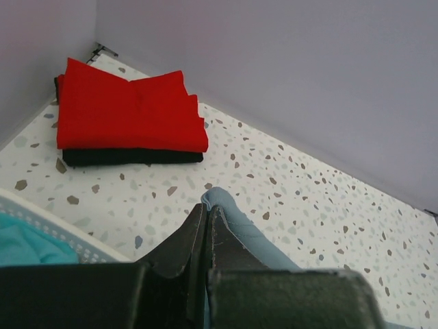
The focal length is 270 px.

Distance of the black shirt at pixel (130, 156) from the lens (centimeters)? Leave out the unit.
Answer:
47.7
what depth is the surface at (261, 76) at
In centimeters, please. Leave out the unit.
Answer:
64.5
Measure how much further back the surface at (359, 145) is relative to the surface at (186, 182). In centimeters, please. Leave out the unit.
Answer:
21.3
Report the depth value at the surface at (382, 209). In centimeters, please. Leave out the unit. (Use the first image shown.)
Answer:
76.4
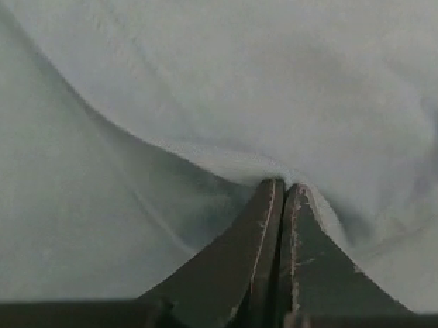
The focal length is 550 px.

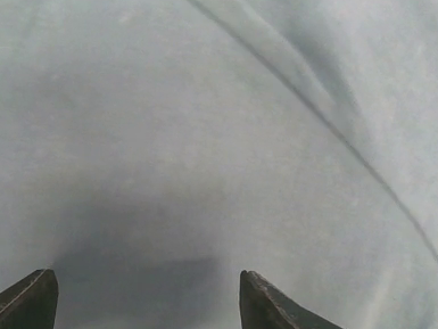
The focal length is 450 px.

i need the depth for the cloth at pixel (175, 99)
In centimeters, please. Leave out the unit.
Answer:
16.3
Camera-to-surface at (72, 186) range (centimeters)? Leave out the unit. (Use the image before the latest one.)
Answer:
16.8
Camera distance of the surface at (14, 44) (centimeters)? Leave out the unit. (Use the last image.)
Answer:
14.5
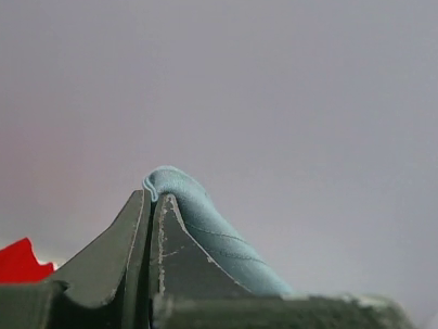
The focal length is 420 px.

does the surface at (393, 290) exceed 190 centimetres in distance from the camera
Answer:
no
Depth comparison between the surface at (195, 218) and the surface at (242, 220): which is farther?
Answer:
surface at (242, 220)
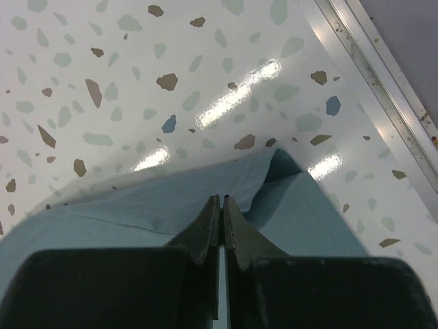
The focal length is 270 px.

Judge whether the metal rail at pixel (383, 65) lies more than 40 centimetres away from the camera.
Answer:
no
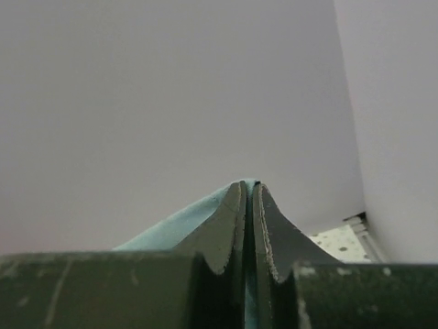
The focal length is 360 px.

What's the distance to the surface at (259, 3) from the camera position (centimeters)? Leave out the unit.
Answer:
69.3
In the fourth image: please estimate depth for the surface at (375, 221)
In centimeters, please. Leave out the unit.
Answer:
92.9
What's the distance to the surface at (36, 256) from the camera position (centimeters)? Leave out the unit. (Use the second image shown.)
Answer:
16.7
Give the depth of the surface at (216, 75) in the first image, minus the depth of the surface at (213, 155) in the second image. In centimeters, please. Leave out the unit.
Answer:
49.5
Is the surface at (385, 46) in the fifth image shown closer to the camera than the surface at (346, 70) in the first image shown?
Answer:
yes
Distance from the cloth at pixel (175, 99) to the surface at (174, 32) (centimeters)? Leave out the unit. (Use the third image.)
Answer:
2.3
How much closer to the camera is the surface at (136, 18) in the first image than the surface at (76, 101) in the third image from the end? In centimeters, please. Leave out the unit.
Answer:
9.7
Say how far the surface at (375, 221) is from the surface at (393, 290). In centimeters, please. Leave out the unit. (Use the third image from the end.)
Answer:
22.0
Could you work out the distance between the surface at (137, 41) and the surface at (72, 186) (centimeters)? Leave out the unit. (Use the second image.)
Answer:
4.7
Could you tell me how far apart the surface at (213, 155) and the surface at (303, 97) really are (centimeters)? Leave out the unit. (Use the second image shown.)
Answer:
3.5
